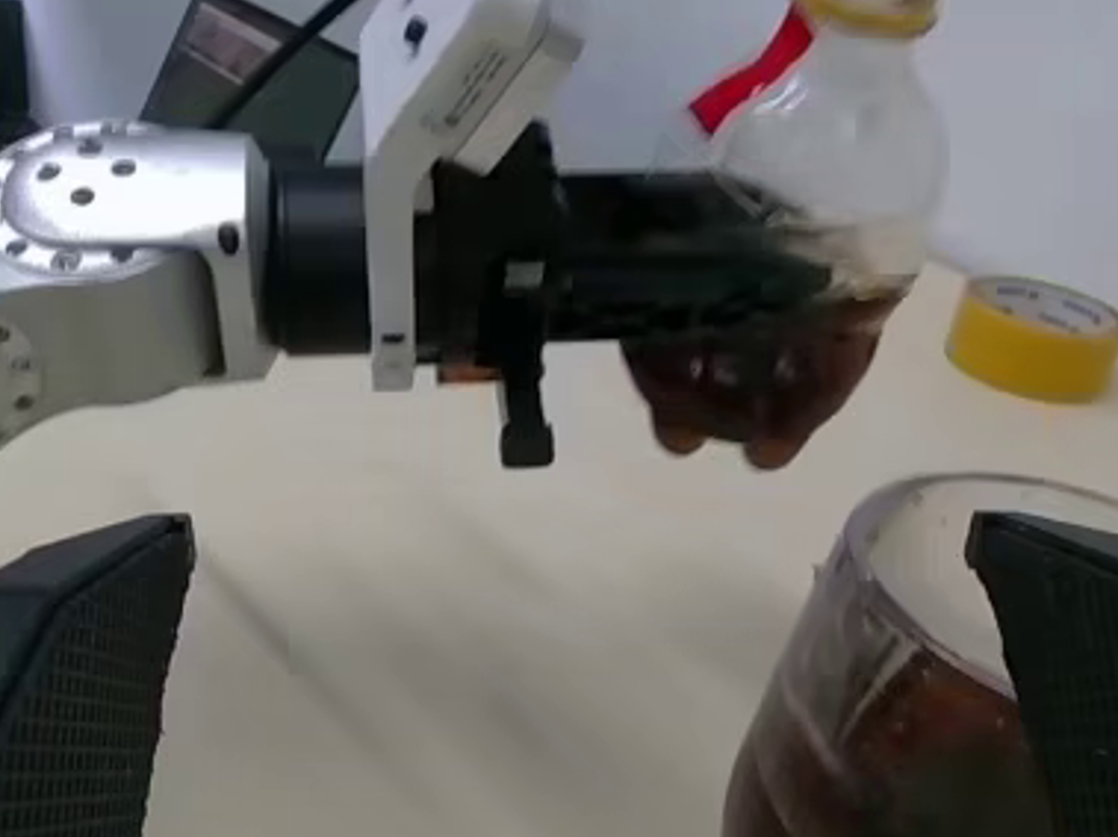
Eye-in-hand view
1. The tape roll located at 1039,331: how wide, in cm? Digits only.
8.8
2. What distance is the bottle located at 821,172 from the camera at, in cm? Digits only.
27.1
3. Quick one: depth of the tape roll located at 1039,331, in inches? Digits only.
24.6
